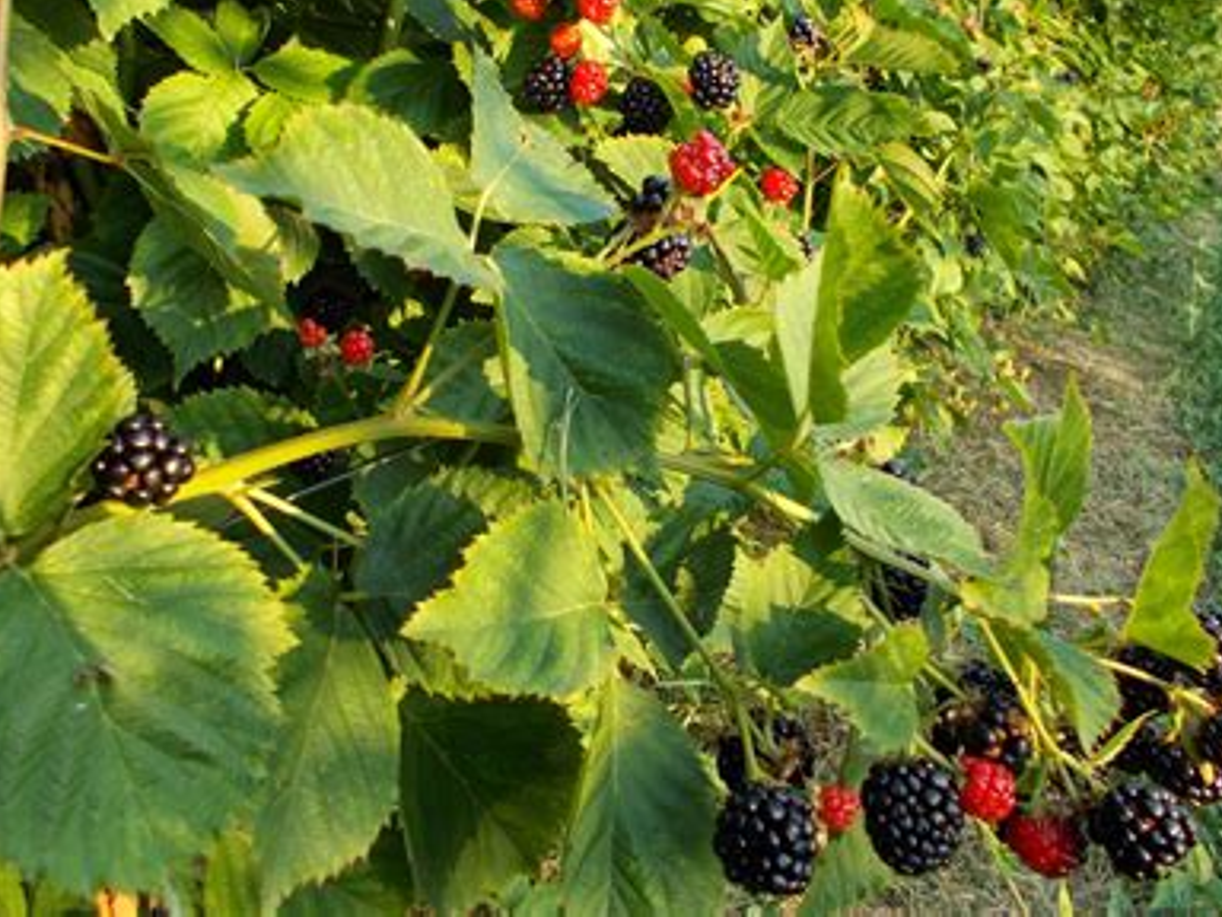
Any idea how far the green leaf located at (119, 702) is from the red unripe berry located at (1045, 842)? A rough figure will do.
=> My estimate is 20 centimetres.
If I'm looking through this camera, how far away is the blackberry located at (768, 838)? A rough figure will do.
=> Looks like 37 centimetres.
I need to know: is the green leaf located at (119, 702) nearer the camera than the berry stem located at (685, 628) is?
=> yes
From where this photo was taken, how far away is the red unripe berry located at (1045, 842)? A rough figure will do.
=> Approximately 40 centimetres.
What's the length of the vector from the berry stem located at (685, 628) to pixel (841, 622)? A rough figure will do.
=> My estimate is 3 centimetres.
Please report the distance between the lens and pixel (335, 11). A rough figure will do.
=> About 62 centimetres from the camera.
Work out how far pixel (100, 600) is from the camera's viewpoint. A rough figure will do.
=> Somewhere near 34 centimetres.
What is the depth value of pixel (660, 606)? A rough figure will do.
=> Pixel (660, 606) sits about 42 centimetres away.
